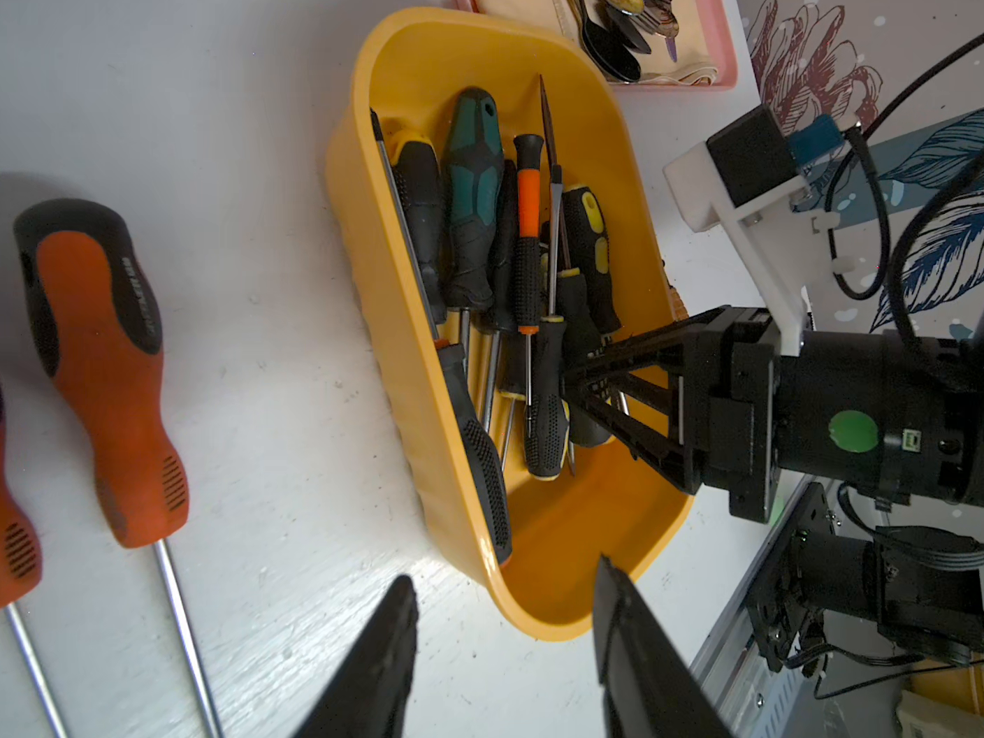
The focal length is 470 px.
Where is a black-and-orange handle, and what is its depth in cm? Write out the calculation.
Pixel: (88, 290)
Edges: (70, 199), (140, 545)
Apparent size = sqrt((140 - 70)^2 + (545 - 199)^2) = 353 px
Physical size ≈ 9.9 cm
Distance = focal length * physical size / apparent size = 470 * 9.9 / 353 = 13.2 cm
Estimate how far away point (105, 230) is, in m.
0.14
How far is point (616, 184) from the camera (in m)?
0.26
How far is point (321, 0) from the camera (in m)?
0.22
